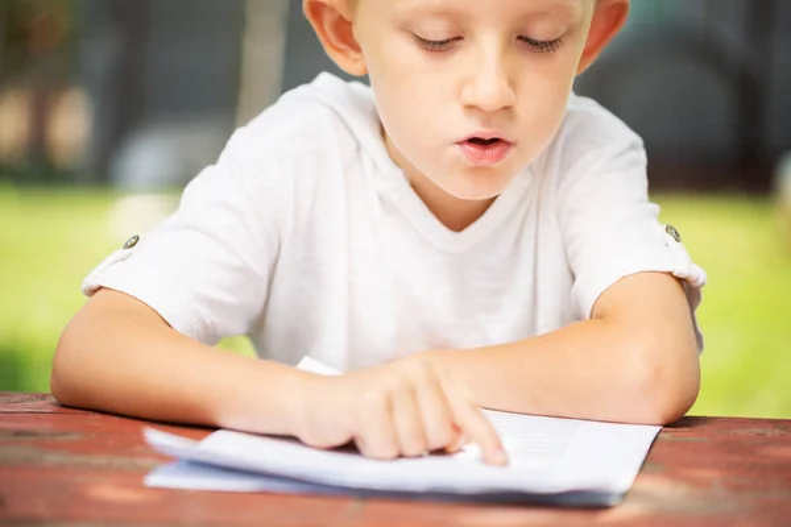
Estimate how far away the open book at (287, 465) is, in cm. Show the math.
Edges: (147, 442), (643, 462)
Actual span ~ 19.9 cm
Span in the image = sqrt((643 - 147)**2 + (462 - 442)**2) = 496 px
Focal length ~ 1800 px
Distance from the camera = focal length * actual span / span in the image = 1800 * 19.9 / 496 = 72.2 cm
